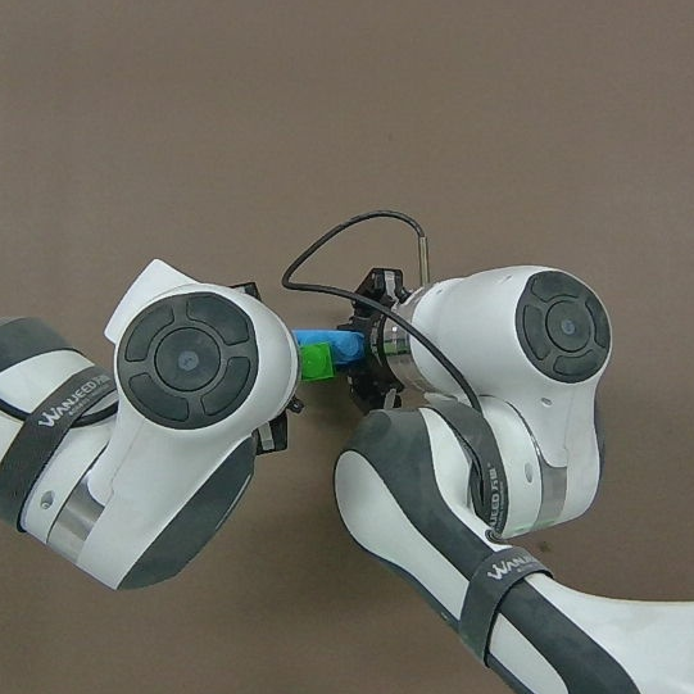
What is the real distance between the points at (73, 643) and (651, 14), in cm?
83.3
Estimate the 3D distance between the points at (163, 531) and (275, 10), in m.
0.607
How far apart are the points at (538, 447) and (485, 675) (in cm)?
36.1
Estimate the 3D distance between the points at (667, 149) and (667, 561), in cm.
40.3
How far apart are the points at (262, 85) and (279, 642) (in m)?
0.543
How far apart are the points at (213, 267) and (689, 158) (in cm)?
48.7
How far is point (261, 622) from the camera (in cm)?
82.4
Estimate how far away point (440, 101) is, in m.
0.885
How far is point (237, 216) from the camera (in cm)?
87.4
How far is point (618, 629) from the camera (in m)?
0.422
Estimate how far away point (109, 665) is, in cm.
81.8
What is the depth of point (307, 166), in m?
0.879
